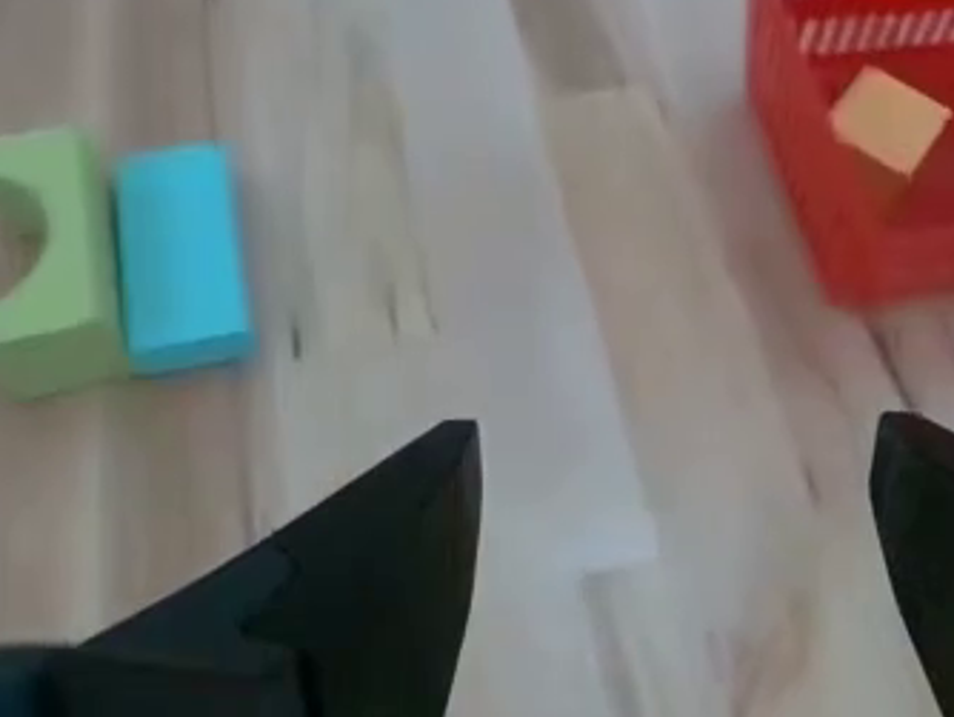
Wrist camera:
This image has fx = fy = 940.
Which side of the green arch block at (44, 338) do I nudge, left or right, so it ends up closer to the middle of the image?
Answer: left
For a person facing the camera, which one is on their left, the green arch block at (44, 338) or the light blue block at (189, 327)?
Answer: the light blue block
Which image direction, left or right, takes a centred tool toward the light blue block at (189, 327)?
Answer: left
